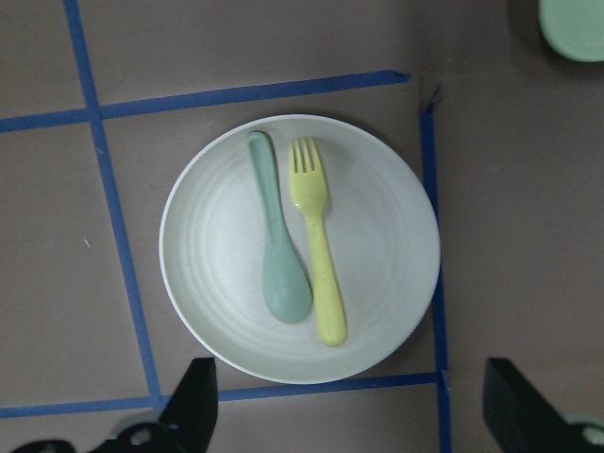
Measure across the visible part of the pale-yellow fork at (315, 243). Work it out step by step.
Real size ~ 16.0 cm
Opposite edges: (301, 139), (330, 345)
Size in pixels = sqrt((330 - 301)**2 + (345 - 139)**2) = 208 px
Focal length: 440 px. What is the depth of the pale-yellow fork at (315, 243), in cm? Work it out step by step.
Distance from the camera = focal length * real size / size in pixels = 440 * 16.0 / 208 = 33.8 cm
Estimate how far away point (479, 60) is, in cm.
30.6
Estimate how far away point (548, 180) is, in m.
0.33
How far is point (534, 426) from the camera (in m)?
0.10
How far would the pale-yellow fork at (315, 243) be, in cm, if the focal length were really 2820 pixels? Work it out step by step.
Distance from the camera = focal length * real size / size in pixels = 2820 * 16.0 / 208 = 216.9 cm
